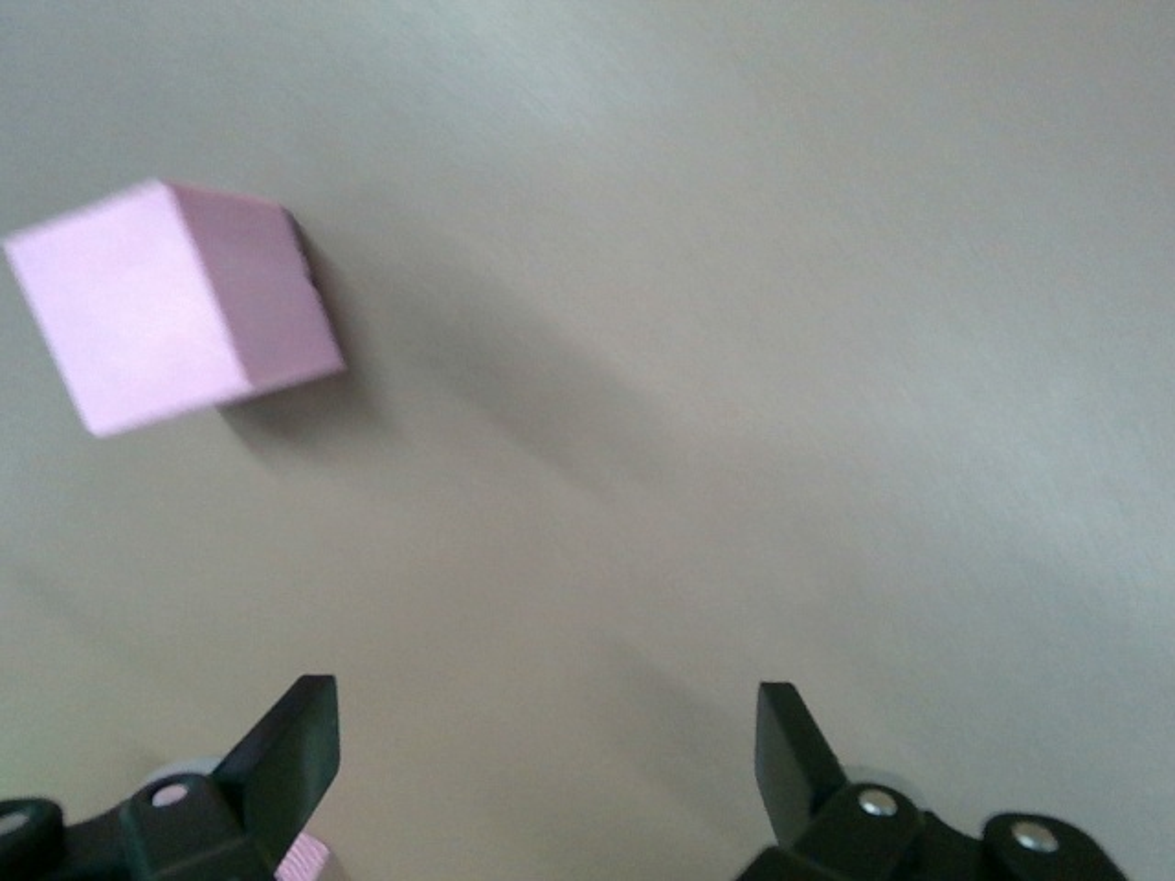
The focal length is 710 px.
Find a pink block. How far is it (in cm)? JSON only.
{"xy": [175, 303], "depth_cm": 20.7}
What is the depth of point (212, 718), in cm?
31.6
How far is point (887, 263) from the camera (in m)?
0.230
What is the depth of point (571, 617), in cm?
27.6
